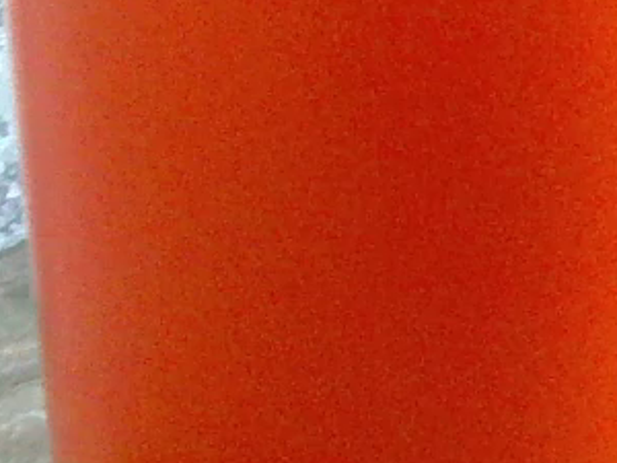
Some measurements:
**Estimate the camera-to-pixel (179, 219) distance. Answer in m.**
0.048 m or so.

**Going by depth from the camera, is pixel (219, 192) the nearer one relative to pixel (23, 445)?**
Yes.

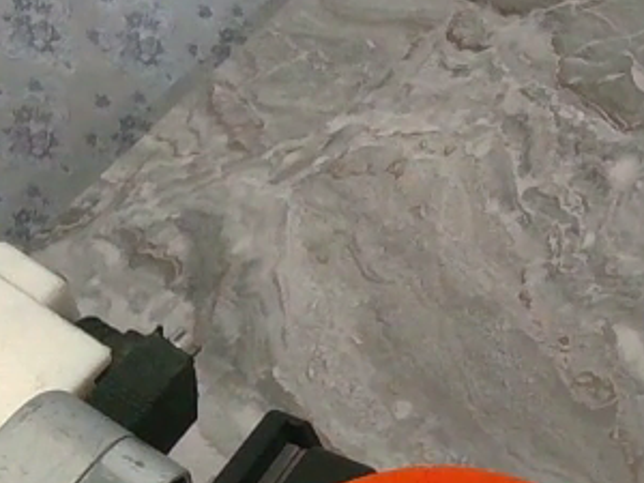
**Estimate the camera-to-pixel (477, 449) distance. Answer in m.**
0.376 m or so.

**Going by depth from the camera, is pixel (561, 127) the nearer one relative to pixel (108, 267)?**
Yes.

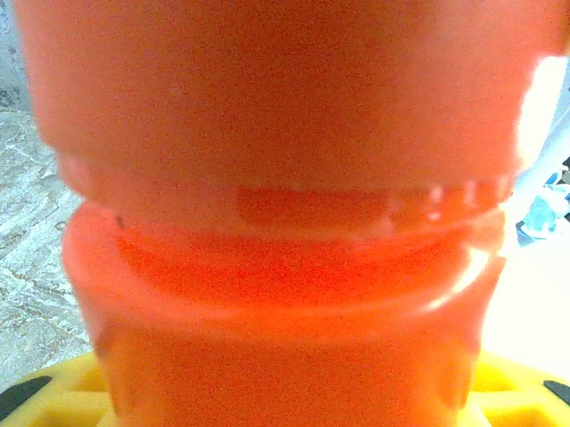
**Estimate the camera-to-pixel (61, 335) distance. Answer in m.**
0.306 m or so.

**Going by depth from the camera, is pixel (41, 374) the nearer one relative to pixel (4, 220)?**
Yes.

